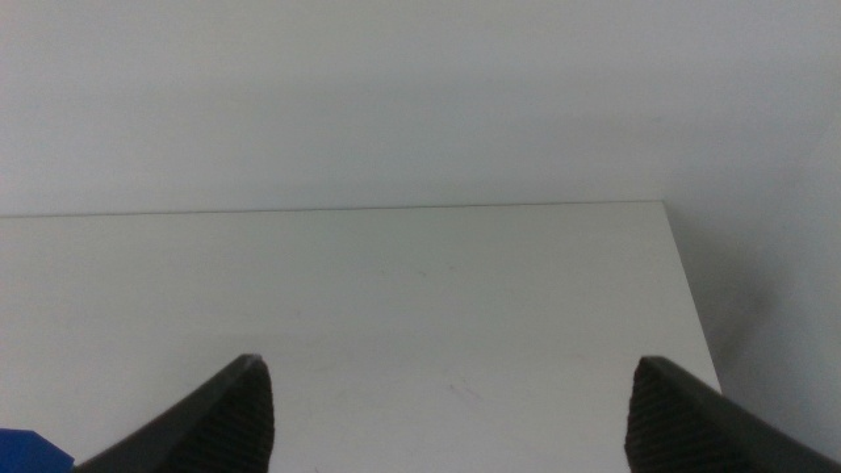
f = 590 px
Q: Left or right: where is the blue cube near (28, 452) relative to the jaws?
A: left
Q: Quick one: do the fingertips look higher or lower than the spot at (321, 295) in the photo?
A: lower
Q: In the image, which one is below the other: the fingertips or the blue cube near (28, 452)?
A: the blue cube near (28, 452)
